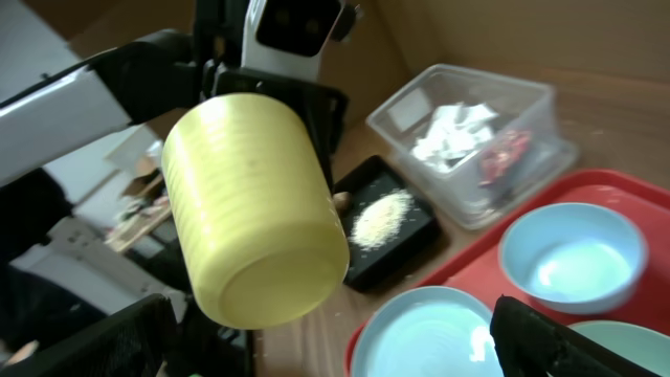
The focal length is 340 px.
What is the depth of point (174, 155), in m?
0.136
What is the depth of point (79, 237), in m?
0.390
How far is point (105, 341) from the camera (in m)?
0.068
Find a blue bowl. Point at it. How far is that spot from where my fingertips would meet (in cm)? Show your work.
Where the fingertips would meet: at (331, 312), depth ≈ 9.5 cm
Blue bowl: at (573, 246), depth ≈ 37.4 cm
Forward = object depth - fingertip depth = 37.4 - 9.5 = 27.9 cm
Right of the fingertips ≈ 26.8 cm
Down from the fingertips ≈ 3.1 cm
Total distance = √(forward² + right² + down²) = √(27.9² + 26.8² + 3.1²) = 38.8 cm
